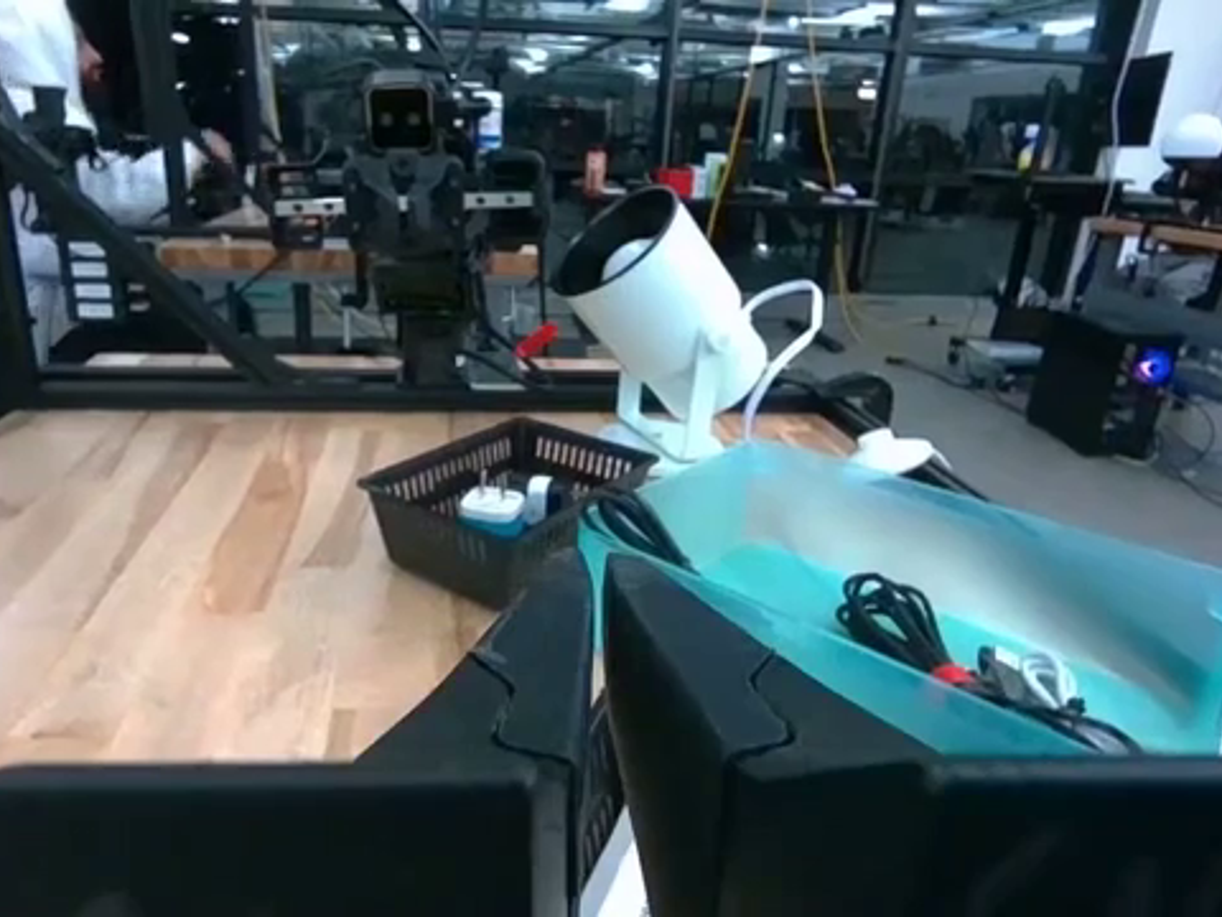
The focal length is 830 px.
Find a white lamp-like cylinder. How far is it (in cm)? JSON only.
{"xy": [670, 291], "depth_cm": 58.1}
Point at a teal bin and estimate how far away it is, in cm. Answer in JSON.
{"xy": [1111, 599], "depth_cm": 40.8}
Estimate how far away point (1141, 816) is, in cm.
3.5
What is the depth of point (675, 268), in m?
0.577
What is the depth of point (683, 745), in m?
0.073
